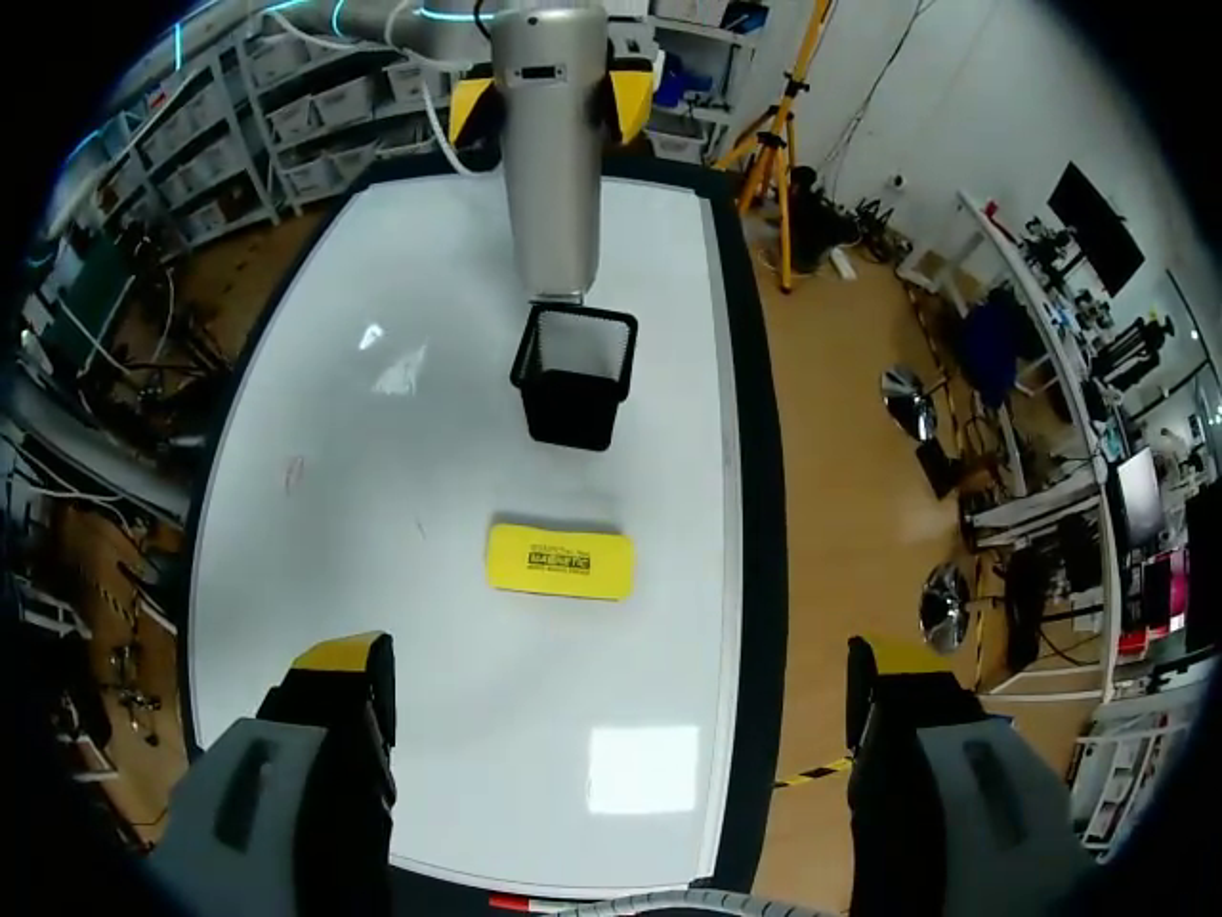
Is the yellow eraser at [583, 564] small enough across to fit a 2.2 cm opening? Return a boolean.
False
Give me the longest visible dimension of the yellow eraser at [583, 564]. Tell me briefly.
Estimated 10.8 cm.
